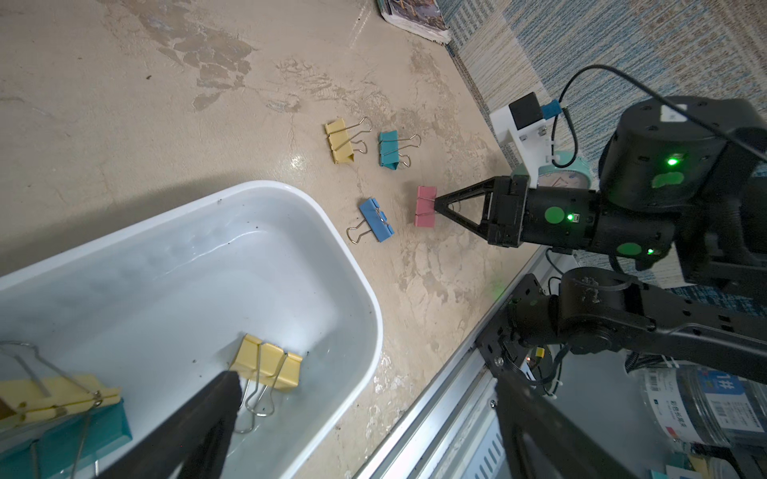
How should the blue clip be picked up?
Grip it gently across its blue body, keeping clear of the wire handles.
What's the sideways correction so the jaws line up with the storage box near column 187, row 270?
Left 144 millimeters.
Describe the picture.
A robot arm reaches toward small colored binder clips on a worn tabletop beside a white bin holding larger clips.
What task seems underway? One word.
Sorting
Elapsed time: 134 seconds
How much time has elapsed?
134 seconds
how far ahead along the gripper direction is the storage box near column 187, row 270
About 114 millimeters.
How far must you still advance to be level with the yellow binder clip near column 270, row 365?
About 81 millimeters.
